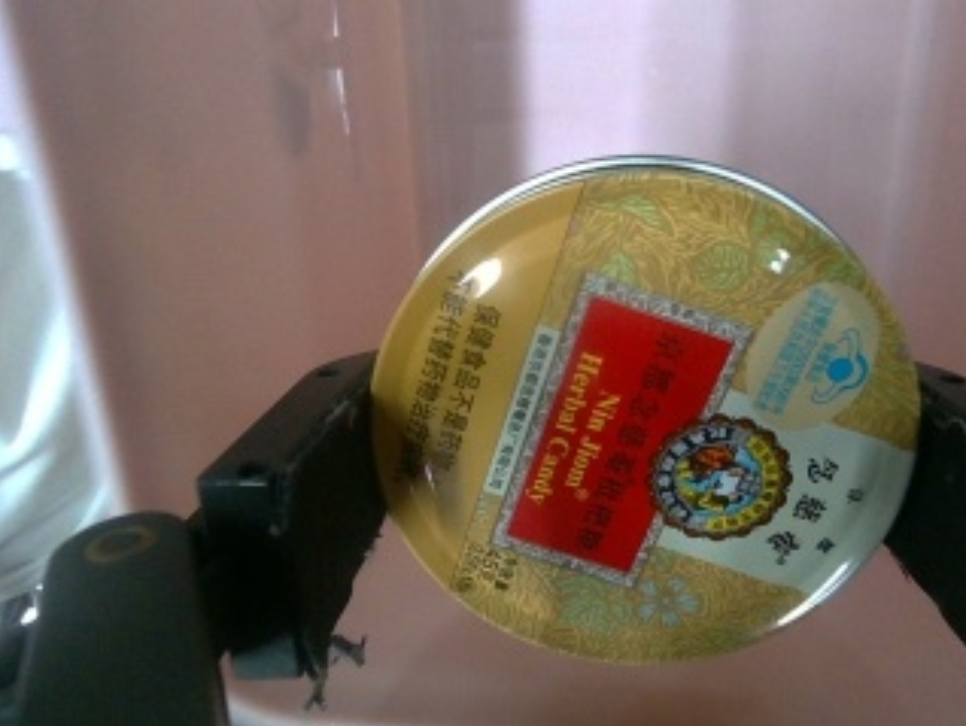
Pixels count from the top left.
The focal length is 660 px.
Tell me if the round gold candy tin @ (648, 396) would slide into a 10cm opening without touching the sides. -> Yes
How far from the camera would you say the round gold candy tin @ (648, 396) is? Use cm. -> 7.9cm
